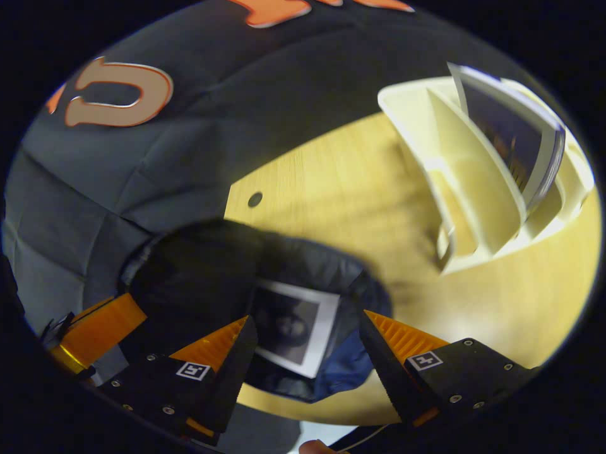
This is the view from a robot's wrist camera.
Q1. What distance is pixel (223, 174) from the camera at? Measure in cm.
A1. About 59.2 cm.

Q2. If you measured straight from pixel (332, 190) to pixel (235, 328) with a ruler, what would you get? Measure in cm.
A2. About 35.6 cm apart.

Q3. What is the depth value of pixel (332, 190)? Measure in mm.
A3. The camera is 412 mm from pixel (332, 190).

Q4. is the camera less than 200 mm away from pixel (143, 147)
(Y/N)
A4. N

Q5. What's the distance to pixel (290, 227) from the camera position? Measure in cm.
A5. Close to 42.7 cm.

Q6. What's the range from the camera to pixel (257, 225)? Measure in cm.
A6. Its depth is about 49.3 cm.

